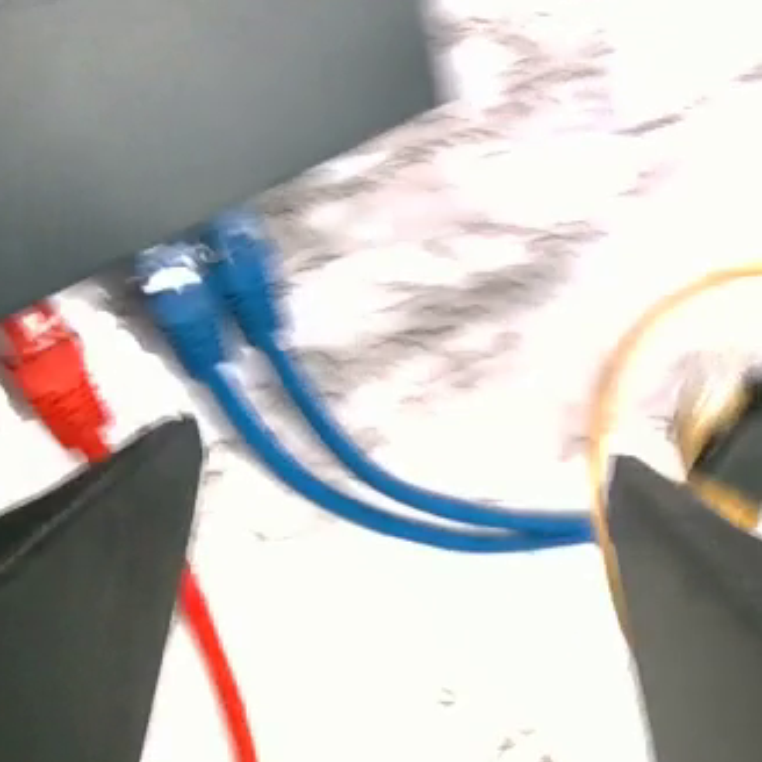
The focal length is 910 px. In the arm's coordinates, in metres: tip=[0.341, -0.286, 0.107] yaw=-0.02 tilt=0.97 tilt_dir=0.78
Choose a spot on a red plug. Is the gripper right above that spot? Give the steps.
Red plug: pixel (47, 363)
Where the gripper would land: (140, 381)
Error right in the image ≈ -0.027 m
Error up in the image ≈ 0.012 m
Image right, in the arm's axes = (cos(yaw), sin(yaw)) = (cos(-0.02), sin(-0.02)) = (1.000, -0.020)
Image up, in the arm's axes = (-sin(yaw), cos(yaw)) = (0.020, 1.000)
Move = error right * image right + error up * image up = -0.027 * (1.000, -0.020) + 0.012 * (0.020, 1.000) = (-0.027, 0.013) m
Target = tip + move = (0.341, -0.286) + (-0.027, 0.013) = (0.314, -0.273) m
Length of the move = sqrt((-0.027)^2 + 0.013^2) = 0.030 m
Lined up (within 0.02 m)? 0.030 >= 0.02, so no
